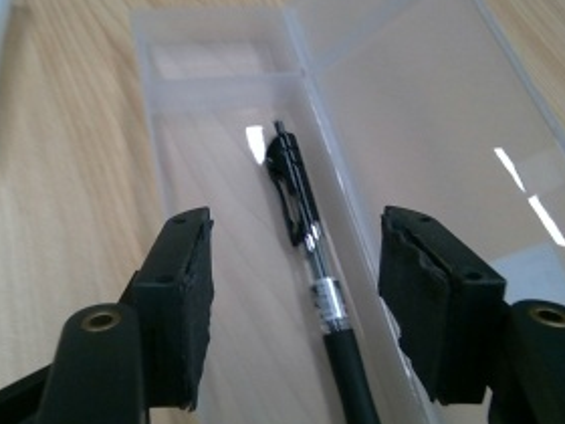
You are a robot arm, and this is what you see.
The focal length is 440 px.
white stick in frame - no
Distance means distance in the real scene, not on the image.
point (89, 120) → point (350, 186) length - 5 in
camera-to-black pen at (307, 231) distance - 7 in
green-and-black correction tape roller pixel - not in frame
